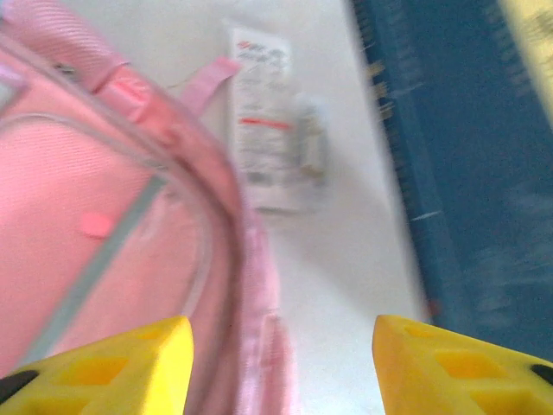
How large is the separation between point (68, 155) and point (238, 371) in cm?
17.2

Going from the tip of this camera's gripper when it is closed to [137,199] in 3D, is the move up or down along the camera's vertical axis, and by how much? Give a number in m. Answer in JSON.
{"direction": "up", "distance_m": 0.040}

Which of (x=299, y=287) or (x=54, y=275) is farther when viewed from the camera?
(x=299, y=287)

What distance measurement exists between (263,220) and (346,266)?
0.317 ft

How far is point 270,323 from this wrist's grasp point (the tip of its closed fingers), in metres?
0.142

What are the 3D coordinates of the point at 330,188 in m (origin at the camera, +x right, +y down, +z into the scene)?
(0.057, -0.020, 0.362)

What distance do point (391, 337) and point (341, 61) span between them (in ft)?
1.426

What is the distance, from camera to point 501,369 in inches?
2.49

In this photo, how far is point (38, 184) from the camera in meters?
0.205

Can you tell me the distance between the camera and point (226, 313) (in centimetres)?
22.0

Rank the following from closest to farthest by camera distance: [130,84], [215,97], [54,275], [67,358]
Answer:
[67,358] < [54,275] < [130,84] < [215,97]

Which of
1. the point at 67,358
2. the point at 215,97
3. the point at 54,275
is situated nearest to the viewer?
the point at 67,358

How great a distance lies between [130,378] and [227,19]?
0.419 meters

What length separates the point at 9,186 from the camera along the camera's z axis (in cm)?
19.9

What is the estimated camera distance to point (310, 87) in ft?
1.337

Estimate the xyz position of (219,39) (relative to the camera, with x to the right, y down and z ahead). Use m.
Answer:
(-0.065, -0.187, 0.378)

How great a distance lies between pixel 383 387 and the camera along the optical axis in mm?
87

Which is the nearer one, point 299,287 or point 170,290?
point 170,290

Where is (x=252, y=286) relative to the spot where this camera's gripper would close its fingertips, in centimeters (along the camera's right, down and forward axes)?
(-1.8, 1.9, 13.5)

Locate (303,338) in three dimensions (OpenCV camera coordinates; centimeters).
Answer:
(2.3, 11.5, 29.6)

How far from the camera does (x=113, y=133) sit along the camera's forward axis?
232 millimetres

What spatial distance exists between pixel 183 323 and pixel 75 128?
19.2 cm

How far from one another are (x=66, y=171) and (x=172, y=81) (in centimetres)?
16.0

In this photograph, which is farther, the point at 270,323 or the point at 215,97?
the point at 215,97

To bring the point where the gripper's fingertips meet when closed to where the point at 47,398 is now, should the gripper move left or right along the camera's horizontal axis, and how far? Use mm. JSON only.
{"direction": "left", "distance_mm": 41}

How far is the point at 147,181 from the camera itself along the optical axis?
0.230m

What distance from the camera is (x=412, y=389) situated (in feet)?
0.223
